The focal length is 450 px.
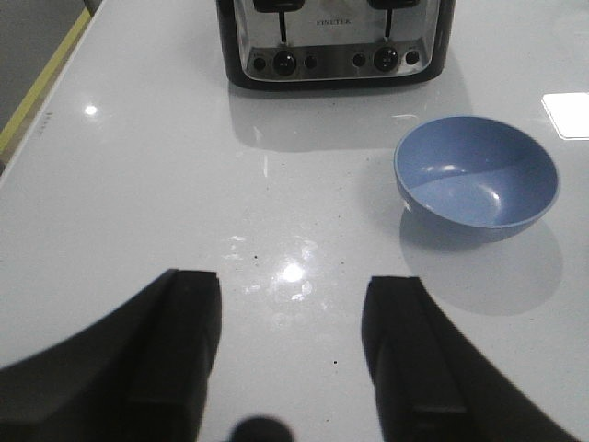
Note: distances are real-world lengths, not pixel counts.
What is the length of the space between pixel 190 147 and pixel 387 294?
0.44 meters

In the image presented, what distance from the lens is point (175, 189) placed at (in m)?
0.47

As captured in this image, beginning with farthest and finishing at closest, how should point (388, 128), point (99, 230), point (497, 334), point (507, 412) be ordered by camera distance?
point (388, 128), point (99, 230), point (497, 334), point (507, 412)

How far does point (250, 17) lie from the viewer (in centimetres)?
48.5

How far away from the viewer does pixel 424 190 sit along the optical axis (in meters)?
0.45

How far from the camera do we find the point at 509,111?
1.708 ft

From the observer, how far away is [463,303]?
1.218 feet

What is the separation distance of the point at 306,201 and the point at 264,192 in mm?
45

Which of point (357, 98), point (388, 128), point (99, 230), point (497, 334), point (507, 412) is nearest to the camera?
point (507, 412)

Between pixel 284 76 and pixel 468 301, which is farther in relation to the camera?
pixel 284 76

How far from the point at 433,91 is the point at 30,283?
47.7 centimetres

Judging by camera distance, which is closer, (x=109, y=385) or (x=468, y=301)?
(x=109, y=385)

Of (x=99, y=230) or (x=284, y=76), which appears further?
(x=284, y=76)

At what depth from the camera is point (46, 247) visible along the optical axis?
43.2 cm

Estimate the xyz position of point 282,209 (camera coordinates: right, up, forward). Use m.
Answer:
(-0.012, -0.009, 0.445)

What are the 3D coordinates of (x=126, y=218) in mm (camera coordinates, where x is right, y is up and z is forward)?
(-167, -18, 448)

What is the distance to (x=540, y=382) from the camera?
32.8cm

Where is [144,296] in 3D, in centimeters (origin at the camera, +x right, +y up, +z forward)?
(-3.3, -2.1, 9.8)

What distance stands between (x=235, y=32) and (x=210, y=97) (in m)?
0.10

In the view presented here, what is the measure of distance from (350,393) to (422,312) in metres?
0.26

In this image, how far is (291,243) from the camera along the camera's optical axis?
0.42 meters

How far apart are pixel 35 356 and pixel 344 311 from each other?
31.5 cm

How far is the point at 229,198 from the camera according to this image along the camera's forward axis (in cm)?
45.8
